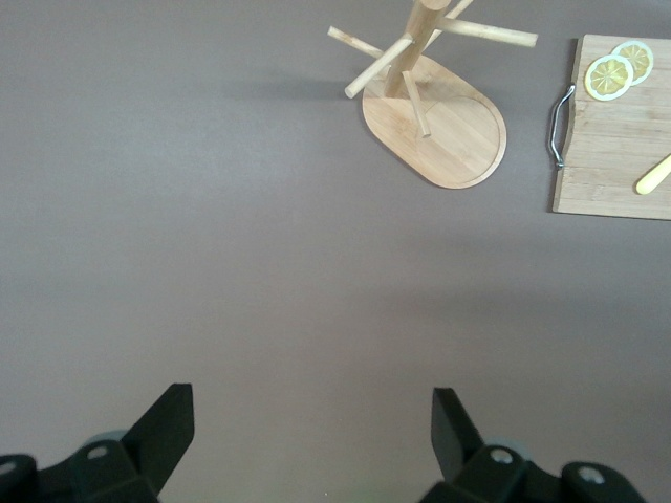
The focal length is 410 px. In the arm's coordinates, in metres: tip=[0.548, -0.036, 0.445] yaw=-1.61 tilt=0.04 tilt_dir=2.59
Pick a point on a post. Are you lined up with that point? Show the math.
Post: pixel (417, 20)
Where the gripper would land: (337, 261)
Error right in the picture ≈ 0.073 m
Error up in the picture ≈ 0.223 m
Picture right, in the arm's axes = (cos(yaw), sin(yaw)) = (cos(-1.61), sin(-1.61)) = (-0.039, -0.999)
Picture up, in the arm's axes = (-sin(yaw), cos(yaw)) = (0.999, -0.039)
Move = error right × picture right + error up × picture up = 0.073 × (-0.039, -0.999) + 0.223 × (0.999, -0.039) = (0.220, -0.082) m
New position = tip + move = (0.548, -0.036) + (0.220, -0.082) = (0.768, -0.118) m
Distance to move = √(0.220² + (-0.082)²) = 0.235 m
Lined up (within 0.02 m)? 0.235 ≥ 0.02, so no
